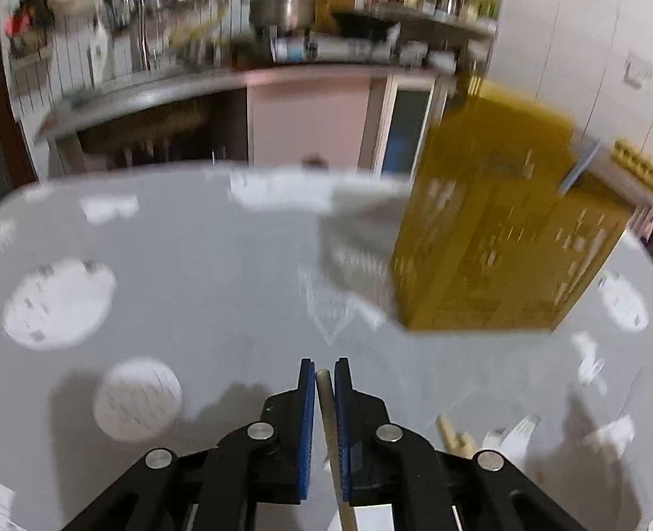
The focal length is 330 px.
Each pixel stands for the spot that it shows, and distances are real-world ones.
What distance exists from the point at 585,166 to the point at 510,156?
0.08 meters

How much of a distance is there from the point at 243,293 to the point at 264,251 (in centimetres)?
4.6

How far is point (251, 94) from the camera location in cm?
88.0

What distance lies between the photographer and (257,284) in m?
0.24

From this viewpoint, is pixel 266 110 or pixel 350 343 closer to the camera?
pixel 350 343

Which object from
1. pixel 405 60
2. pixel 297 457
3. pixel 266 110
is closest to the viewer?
pixel 297 457

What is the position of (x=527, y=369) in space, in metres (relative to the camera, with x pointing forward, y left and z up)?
(0.210, -0.157, -0.077)

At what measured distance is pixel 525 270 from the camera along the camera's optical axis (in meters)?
0.19

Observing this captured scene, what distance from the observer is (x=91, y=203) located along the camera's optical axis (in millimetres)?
296

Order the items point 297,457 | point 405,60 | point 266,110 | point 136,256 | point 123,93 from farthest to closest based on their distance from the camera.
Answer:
1. point 405,60
2. point 266,110
3. point 123,93
4. point 136,256
5. point 297,457

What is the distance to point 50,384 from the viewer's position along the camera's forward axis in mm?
155

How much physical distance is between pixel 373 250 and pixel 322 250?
0.04 metres

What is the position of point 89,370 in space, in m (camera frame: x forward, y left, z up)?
(0.171, 0.162, -0.068)

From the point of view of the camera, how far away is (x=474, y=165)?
14.4cm

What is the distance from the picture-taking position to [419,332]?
0.23 metres

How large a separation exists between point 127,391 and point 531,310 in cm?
29.4

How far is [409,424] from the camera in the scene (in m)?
0.18

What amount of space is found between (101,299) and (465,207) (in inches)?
10.25

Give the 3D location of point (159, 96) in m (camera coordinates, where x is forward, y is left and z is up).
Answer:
(0.692, 0.431, 0.448)

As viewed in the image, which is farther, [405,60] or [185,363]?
[405,60]

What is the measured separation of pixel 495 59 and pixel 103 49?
1956mm

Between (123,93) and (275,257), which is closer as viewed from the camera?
(275,257)

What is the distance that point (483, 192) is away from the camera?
0.492 feet
